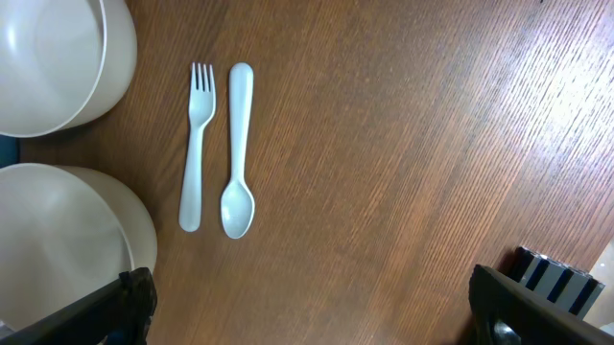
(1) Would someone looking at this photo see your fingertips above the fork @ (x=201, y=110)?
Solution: No.
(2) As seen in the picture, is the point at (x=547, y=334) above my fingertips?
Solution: No.
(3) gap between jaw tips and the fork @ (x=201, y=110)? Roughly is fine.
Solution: Approximately 24 centimetres.
